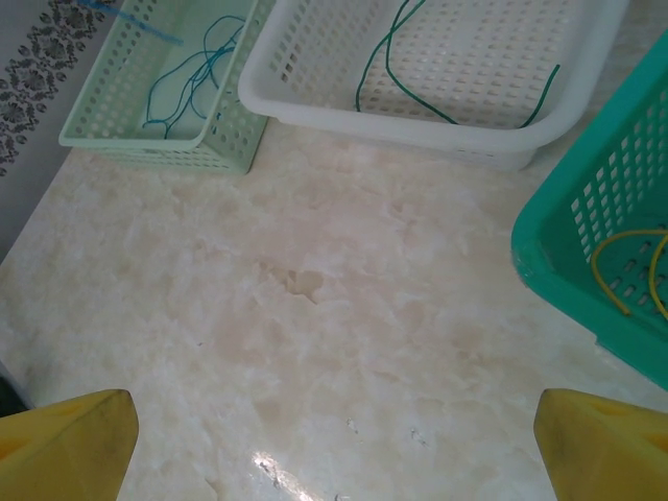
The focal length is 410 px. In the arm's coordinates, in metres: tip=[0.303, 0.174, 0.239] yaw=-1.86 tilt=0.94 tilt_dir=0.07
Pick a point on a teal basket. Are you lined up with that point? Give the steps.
Teal basket: pixel (564, 240)
Where the gripper would land if it went straight down: (477, 421)
Offset right in the image ~ 0.069 m
Offset up in the image ~ 0.091 m
Image right, in the arm's axes = (cos(yaw), sin(yaw)) = (cos(-1.86), sin(-1.86)) = (-0.285, -0.958)
Image up, in the arm's axes = (-sin(yaw), cos(yaw)) = (0.958, -0.285)
Move = offset right * image right + offset up * image up = 0.069 * (-0.285, -0.958) + 0.091 * (0.958, -0.285) = (0.068, -0.092) m
Goal = tip + move = (0.303, 0.174) + (0.068, -0.092) = (0.371, 0.082) m
Distance to move = sqrt(0.068**2 + (-0.092)**2) = 0.114 m
Lined up (within 0.02 m)? 0.114 >= 0.02, so no
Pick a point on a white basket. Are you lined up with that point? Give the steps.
White basket: pixel (418, 129)
Where the gripper would land if it went straight down: (477, 421)
Offset right in the image ~ 0.002 m
Offset up in the image ~ 0.165 m
Image right, in the arm's axes = (cos(yaw), sin(yaw)) = (cos(-1.86), sin(-1.86)) = (-0.285, -0.958)
Image up, in the arm's axes = (-sin(yaw), cos(yaw)) = (0.958, -0.285)
Move = offset right * image right + offset up * image up = 0.002 * (-0.285, -0.958) + 0.165 * (0.958, -0.285) = (0.158, -0.049) m
Goal = tip + move = (0.303, 0.174) + (0.158, -0.049) = (0.461, 0.125) m
Distance to move = sqrt(0.158**2 + (-0.049)**2) = 0.165 m
Lined up (within 0.02 m)? 0.165 >= 0.02, so no
